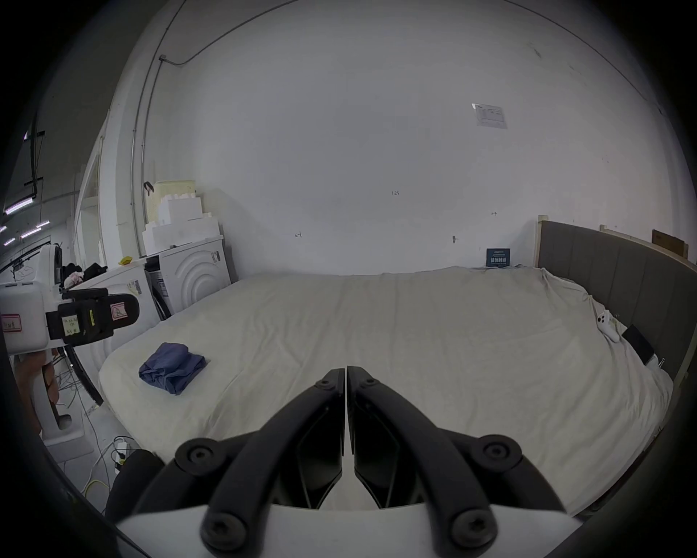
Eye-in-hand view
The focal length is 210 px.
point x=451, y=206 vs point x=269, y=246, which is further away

Point x=269, y=246.

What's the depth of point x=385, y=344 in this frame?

551 millimetres.

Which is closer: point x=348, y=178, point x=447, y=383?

Point x=447, y=383.

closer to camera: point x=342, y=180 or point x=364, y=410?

Point x=364, y=410.

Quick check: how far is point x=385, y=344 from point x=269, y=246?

1165 millimetres.

